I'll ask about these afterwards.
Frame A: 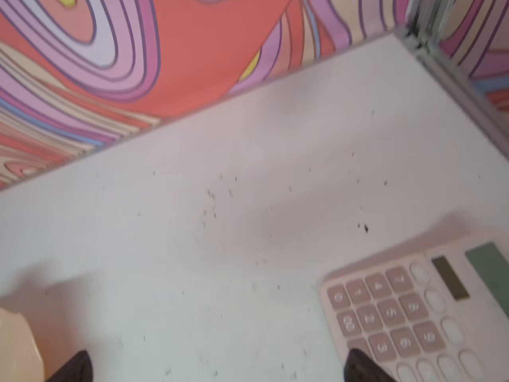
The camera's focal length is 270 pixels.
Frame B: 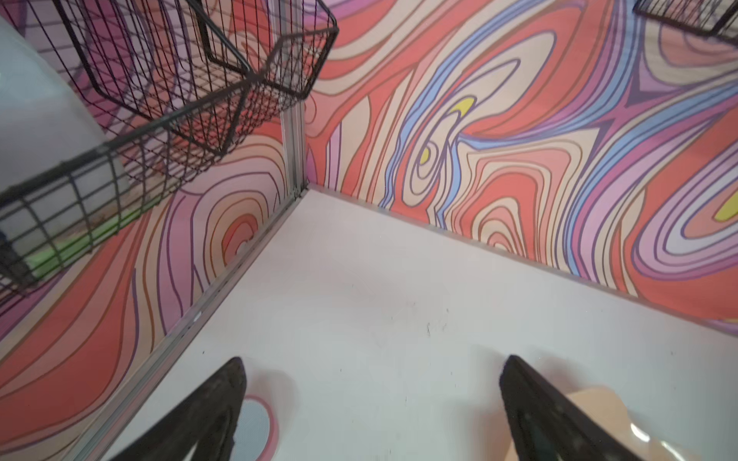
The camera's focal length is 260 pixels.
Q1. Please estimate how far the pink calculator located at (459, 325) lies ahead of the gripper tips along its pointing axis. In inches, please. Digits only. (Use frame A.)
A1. 3.2

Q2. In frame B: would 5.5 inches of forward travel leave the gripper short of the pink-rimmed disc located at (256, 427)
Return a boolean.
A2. False

